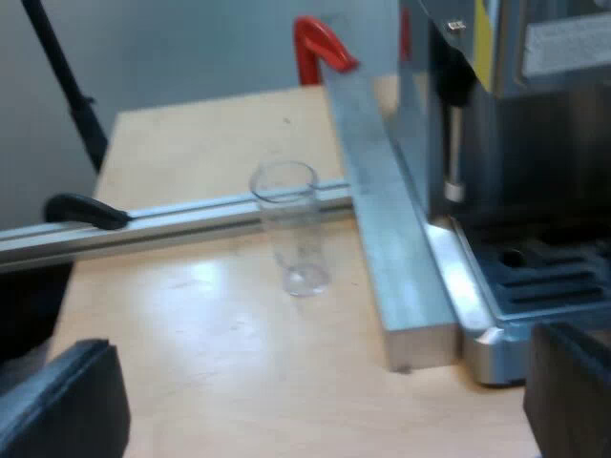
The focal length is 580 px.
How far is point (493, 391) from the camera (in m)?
0.426
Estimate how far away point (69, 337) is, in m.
0.512
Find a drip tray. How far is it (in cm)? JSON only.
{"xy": [549, 277], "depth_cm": 42.5}
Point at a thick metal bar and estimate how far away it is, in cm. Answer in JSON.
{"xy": [387, 238], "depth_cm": 48.2}
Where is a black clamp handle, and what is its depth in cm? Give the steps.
Position in the image: (86, 210)
Edge pixels: (45, 205), (132, 217)
Size in the image = √((132 - 45)² + (217 - 205)²) = 88 px
Physical size ≈ 8.8 cm
Depth = focal length · physical size / size in the image = 580 · 8.8 / 88 = 58.0 cm
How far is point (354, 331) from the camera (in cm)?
48.1
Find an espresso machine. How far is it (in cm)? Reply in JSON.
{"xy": [516, 114], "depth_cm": 43.0}
